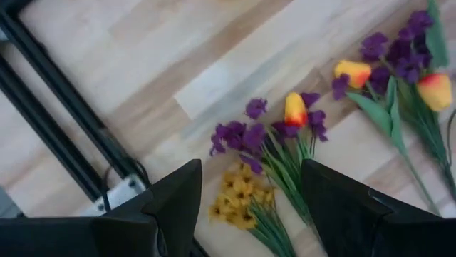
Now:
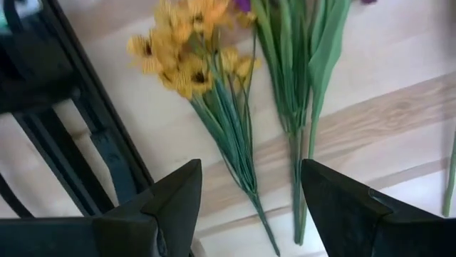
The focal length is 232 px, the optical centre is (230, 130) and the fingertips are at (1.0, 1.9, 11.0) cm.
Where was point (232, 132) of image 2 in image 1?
[273, 235]
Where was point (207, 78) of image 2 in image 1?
[251, 216]
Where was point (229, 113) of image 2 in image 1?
[266, 225]
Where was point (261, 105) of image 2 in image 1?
[286, 213]
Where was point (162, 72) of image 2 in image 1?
[226, 218]
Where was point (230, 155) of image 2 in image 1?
[277, 251]
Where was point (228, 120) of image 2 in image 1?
[269, 230]
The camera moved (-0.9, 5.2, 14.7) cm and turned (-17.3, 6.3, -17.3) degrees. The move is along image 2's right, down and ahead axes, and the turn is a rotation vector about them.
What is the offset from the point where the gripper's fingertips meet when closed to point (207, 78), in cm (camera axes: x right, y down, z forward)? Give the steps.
Same point in image 1: (251, 216)
Lens distortion: small
With the camera's turn undone = (251, 216) rotated by (17.3, -6.3, 17.3) degrees = (210, 142)
Parallax in y = 142 - 78 = 64 px
Pixels from centre = 142 - 130 = 12 px
Depth = (focal length · move down - pixels from centre · move ahead) / parallax = (232 · 5.2 - 12 · 14.7) / 64 = (1206.4 - 176.4) / 64 = 1030 / 64 = 16.1 cm
Right of the camera = (x - centre x) · depth / focal length = (207 - 230) · 16.1 / 232 = -1.6 cm
Down from the camera = (y - centre y) · depth / focal length = (78 - 130) · 16.1 / 232 = -3.6 cm
Offset = (right, down, depth) - fingertips = (-1.6, -3.6, 16.1) - (1.0, 1.9, 11.0) = (-2.6, -5.5, 5.1) cm
Between the fingers? no
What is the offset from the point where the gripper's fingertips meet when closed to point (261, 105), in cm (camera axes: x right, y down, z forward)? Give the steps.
Same point in image 1: (286, 213)
Lens distortion: small
With the camera's turn undone = (286, 213) rotated by (17.3, -6.3, 17.3) degrees = (242, 148)
Parallax in y = 148 - 105 = 43 px
Pixels from centre = 148 - 130 = 18 px
Depth = (focal length · move down - pixels from centre · move ahead) / parallax = (232 · 5.2 - 18 · 14.7) / 43 = (1206.4 - 264.6) / 43 = 941.8 / 43 = 21.9 cm
Right of the camera = (x - centre x) · depth / focal length = (261 - 230) · 21.9 / 232 = 2.9 cm
Down from the camera = (y - centre y) · depth / focal length = (105 - 130) · 21.9 / 232 = -2.4 cm
Offset = (right, down, depth) - fingertips = (2.9, -2.4, 21.9) - (1.0, 1.9, 11.0) = (1.9, -4.3, 10.9) cm
Between the fingers? no
